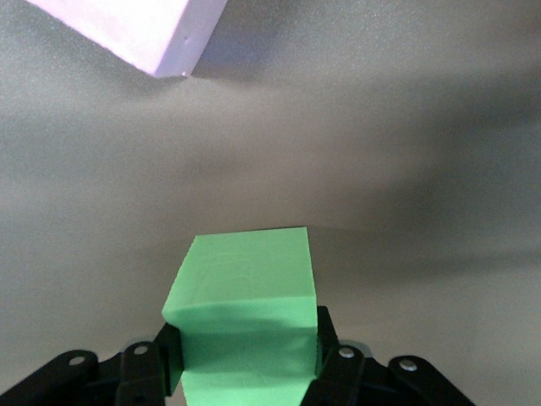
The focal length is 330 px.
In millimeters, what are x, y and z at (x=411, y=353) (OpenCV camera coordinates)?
(91, 96, 214)

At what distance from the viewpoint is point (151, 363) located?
0.107 meters

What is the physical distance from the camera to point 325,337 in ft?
0.417

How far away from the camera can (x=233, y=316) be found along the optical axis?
125 millimetres

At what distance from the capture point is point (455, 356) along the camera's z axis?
0.711 ft

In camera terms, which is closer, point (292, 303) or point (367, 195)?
point (292, 303)

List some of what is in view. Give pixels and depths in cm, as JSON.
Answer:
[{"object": "pink block", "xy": [136, 30], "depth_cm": 8.6}, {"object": "green block", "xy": [245, 317], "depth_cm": 12.5}]

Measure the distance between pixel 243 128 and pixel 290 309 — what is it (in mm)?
85

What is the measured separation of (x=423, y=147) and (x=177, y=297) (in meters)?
0.135

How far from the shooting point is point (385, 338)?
20.8 centimetres

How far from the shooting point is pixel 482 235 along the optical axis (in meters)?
0.183

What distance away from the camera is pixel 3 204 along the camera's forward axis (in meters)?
0.163

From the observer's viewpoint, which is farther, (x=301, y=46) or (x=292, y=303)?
(x=301, y=46)

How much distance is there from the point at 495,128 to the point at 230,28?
136 millimetres

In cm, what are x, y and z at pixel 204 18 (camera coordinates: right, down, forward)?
(-2.4, -6.6, 11.3)

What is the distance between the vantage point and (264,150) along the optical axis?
15.9 centimetres

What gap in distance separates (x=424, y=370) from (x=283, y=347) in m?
0.052

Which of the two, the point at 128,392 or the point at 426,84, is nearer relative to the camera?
the point at 128,392
